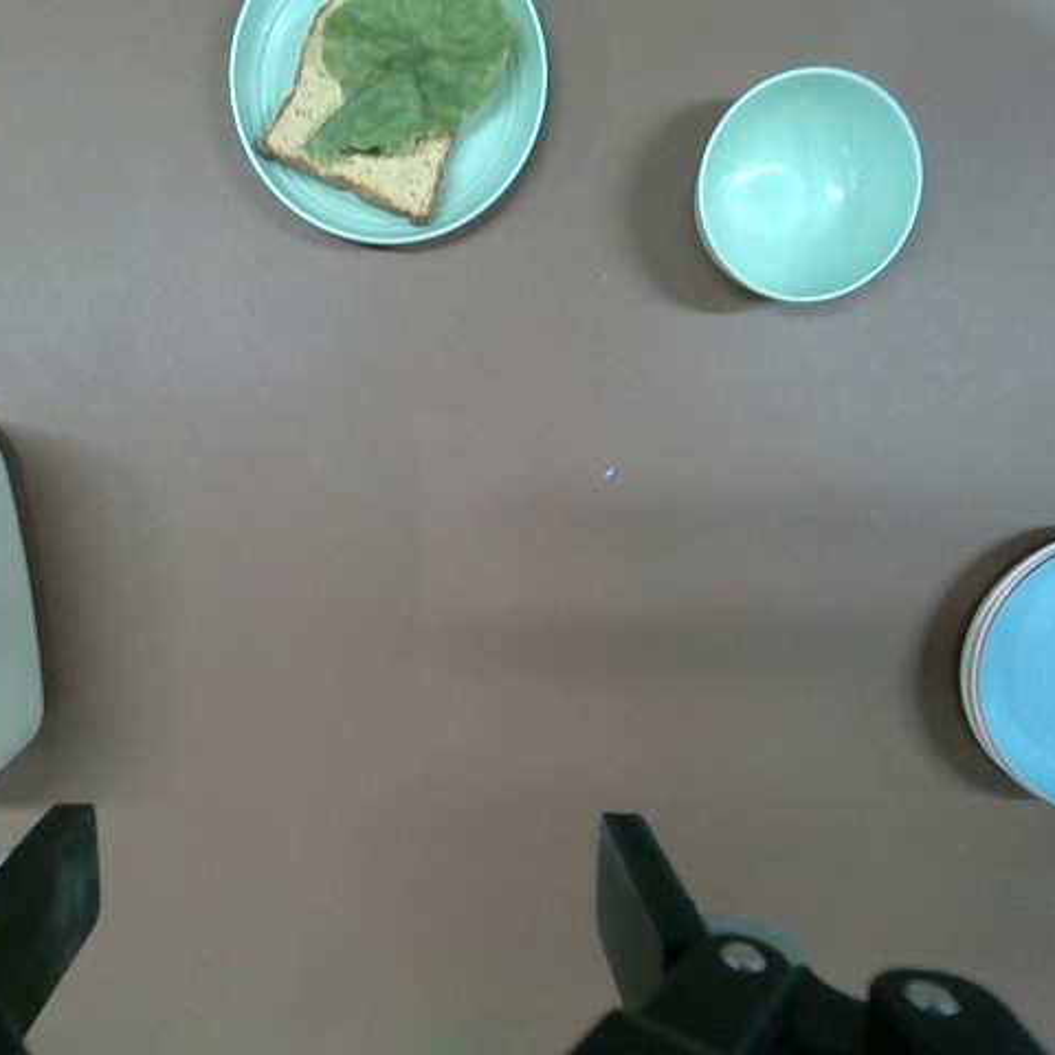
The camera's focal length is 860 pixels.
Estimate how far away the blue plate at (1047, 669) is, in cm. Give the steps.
Physical span ≈ 16.5 cm
Opposite edges: (1028, 554), (1028, 792)
Span in pixels = 792 - 554 = 238 px
Depth = focal length * physical span / span in pixels = 860 * 16.5 / 238 = 59.6 cm
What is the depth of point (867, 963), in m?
0.645
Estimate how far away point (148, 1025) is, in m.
0.660
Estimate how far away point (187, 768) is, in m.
0.626
